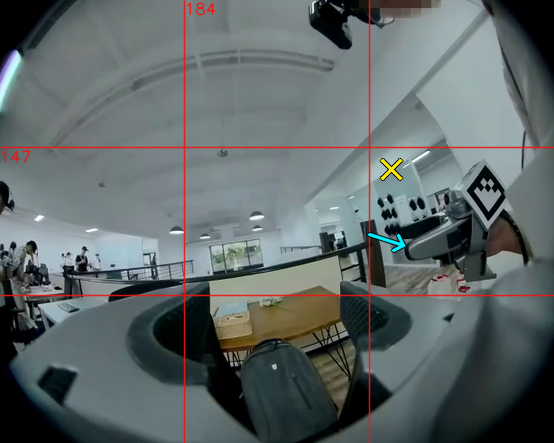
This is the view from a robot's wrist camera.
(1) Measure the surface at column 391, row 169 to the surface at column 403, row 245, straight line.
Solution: 6.4 feet
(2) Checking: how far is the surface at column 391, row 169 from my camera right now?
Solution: 8.8 feet
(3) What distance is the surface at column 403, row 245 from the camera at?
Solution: 8.7 feet
